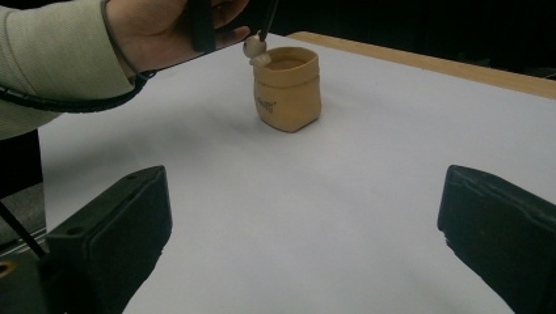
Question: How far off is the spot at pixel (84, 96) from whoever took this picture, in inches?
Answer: 11

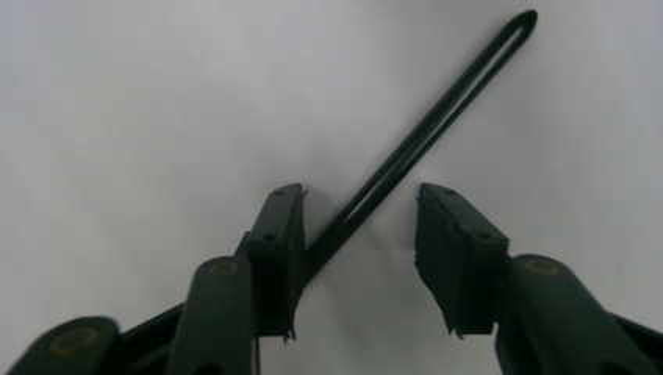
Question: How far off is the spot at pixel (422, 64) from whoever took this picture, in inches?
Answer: 4

